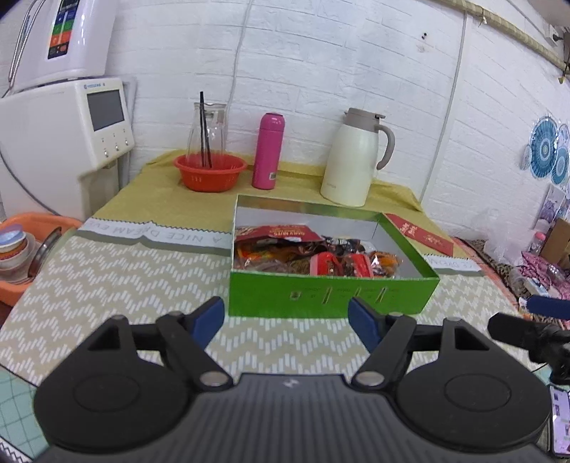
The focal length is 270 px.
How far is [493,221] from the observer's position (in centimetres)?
89.9

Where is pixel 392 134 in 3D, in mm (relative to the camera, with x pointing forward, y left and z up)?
(596, -247, 255)

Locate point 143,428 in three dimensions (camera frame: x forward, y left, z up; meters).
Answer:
(0.037, 0.031, -0.040)

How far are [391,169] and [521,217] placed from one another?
84.1 centimetres

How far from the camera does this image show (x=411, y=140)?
755 millimetres

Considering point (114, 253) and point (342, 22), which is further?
point (342, 22)

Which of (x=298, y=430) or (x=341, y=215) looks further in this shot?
(x=341, y=215)

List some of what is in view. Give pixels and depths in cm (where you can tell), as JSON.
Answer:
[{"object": "cream thermos jug", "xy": [352, 160], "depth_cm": 65.4}, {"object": "pink bottle", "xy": [268, 151], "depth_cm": 64.8}, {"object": "green box", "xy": [331, 294], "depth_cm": 30.3}, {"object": "glass carafe", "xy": [216, 138]}, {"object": "orange basin", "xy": [25, 249]}, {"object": "white appliance", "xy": [60, 128]}]

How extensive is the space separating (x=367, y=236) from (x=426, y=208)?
50.0 cm

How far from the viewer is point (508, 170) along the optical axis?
82.5 centimetres

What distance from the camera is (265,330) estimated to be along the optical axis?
0.293 m

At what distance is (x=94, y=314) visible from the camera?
0.789 ft

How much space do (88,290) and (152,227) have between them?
0.176 m

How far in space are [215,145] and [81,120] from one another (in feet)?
1.118

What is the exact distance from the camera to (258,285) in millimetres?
280

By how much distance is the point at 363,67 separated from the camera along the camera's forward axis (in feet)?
2.066

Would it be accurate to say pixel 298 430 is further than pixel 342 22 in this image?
No

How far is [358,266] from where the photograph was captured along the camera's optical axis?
0.339 meters
